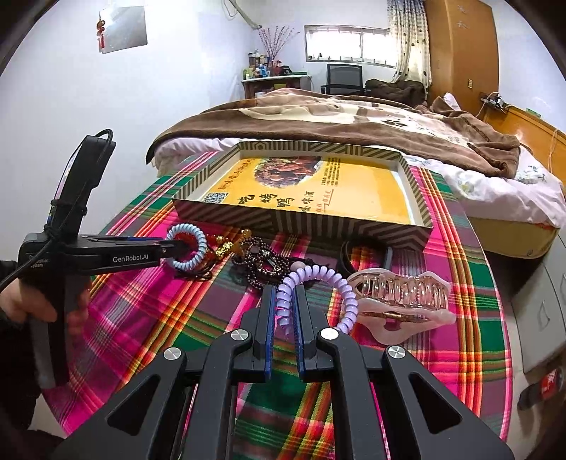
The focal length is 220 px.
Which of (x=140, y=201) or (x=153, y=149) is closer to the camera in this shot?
(x=140, y=201)

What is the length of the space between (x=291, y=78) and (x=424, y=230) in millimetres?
2545

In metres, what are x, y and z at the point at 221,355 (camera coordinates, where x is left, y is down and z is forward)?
(0.020, 0.039, 0.063)

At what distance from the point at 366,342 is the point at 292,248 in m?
0.123

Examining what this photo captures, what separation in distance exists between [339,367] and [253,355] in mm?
30

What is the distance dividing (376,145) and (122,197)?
4.833 ft

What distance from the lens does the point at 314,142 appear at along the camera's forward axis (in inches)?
15.25

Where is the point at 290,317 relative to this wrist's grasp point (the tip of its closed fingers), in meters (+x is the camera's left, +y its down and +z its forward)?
(-0.004, 0.008, -0.013)

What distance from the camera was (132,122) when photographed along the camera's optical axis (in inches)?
41.71

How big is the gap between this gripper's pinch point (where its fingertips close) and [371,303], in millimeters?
58

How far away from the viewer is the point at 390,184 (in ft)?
1.037

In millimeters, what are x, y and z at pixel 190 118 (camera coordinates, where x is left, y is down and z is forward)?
(398, -523, 791)

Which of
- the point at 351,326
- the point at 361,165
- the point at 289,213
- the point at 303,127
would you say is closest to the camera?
the point at 351,326

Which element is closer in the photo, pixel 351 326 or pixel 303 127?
pixel 351 326

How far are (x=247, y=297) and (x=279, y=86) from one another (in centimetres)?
269.7

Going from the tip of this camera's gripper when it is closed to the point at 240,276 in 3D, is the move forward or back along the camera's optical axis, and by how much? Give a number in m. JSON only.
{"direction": "forward", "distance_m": 0.080}

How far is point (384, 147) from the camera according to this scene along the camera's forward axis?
578 millimetres

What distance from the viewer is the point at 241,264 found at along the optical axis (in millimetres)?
201

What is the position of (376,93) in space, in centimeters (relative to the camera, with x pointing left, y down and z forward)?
(-100.2, -152.1, 176.7)

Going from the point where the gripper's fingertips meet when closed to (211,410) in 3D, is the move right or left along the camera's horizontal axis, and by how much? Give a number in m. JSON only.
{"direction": "left", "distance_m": 0.019}

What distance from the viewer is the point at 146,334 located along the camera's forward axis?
0.160 metres

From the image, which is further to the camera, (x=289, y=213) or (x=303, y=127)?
(x=303, y=127)

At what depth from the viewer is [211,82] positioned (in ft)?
5.409

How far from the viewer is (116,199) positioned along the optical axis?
1117 mm

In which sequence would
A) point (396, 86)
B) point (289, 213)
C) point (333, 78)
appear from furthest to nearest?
point (333, 78) > point (396, 86) > point (289, 213)

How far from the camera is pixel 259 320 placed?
3.39 inches

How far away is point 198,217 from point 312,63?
281.2cm
